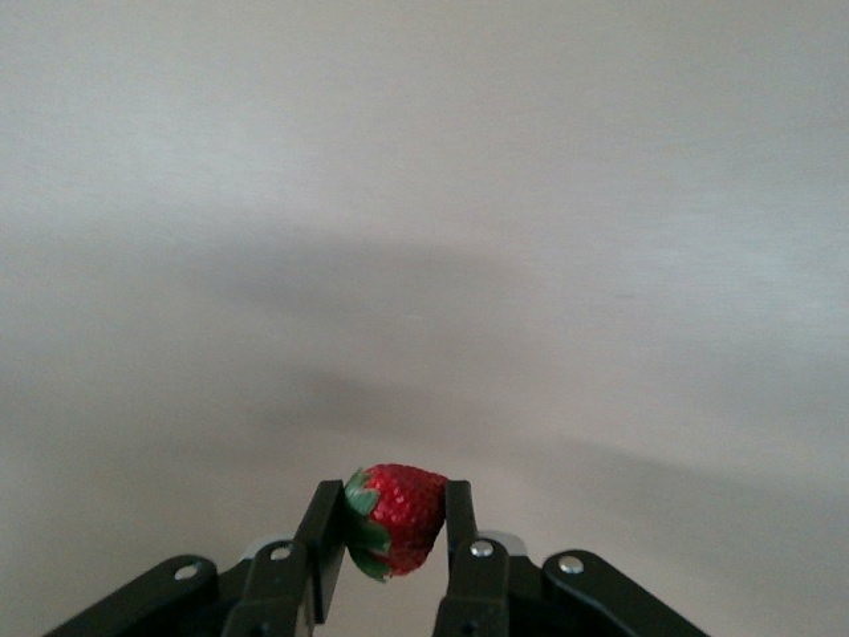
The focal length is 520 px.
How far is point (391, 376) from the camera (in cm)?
26.7
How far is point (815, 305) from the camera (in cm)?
22.5
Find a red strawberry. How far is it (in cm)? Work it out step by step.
Location: (395, 500)
Edge pixels: (395, 465), (395, 575)
Size in the image = 575 - 465 = 110 px
Real size: about 3.1 cm
Distance = focal length * real size / size in the image = 520 * 3.1 / 110 = 14.7 cm
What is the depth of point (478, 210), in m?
0.249
